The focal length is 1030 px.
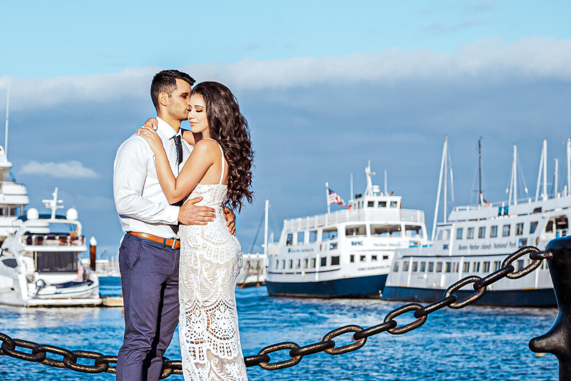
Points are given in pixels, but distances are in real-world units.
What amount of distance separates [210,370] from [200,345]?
126 mm

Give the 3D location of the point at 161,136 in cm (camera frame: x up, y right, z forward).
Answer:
(27, -61, 503)

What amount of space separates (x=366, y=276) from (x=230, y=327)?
6634 cm

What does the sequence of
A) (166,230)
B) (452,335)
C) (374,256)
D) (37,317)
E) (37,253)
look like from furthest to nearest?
(374,256) → (37,253) → (37,317) → (452,335) → (166,230)

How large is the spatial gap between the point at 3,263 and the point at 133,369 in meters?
49.4

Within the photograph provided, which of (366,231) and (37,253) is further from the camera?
(366,231)

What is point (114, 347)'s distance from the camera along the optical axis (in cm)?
2914

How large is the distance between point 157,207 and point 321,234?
73305 mm

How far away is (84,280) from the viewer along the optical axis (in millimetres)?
53441

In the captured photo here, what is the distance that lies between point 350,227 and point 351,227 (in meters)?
0.15

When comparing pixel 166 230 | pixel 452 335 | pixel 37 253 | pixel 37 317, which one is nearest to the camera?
pixel 166 230

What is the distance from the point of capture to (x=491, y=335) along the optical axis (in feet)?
120

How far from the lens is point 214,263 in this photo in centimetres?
474

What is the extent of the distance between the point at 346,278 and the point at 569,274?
66.9 meters

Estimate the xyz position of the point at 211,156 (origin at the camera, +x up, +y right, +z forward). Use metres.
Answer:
(0.16, -0.35, 4.79)

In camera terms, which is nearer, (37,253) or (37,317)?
(37,317)

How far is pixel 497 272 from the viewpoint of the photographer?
518 cm

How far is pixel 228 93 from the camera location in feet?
16.0

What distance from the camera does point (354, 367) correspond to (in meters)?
24.3

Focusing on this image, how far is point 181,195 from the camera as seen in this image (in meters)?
4.76

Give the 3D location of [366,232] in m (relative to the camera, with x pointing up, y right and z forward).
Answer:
(-3.02, 5.73, 74.35)

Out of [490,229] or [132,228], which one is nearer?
[132,228]

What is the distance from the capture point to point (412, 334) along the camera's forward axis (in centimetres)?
3991
